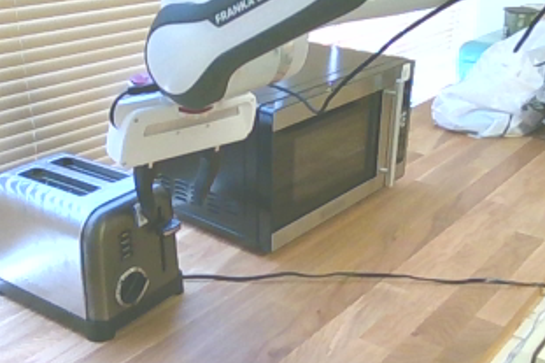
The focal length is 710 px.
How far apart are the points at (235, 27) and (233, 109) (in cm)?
28.1
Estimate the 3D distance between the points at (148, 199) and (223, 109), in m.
0.146
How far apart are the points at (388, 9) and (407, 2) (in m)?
0.016
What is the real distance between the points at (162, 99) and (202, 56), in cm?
19.0
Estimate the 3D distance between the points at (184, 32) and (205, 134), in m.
0.246
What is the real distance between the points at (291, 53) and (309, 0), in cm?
15.5
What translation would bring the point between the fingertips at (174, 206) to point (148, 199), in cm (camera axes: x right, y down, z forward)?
-2.7, -0.6, -5.5
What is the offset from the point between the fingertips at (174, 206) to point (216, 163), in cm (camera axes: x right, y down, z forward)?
5.7, -5.5, -1.3
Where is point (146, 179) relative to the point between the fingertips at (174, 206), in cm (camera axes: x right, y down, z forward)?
-2.6, -2.8, -7.7
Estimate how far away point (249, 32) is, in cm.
60.1
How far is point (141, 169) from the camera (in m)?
0.854
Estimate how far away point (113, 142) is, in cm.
81.4
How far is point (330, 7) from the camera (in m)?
0.555
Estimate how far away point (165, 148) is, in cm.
84.7
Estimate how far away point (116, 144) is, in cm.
81.0
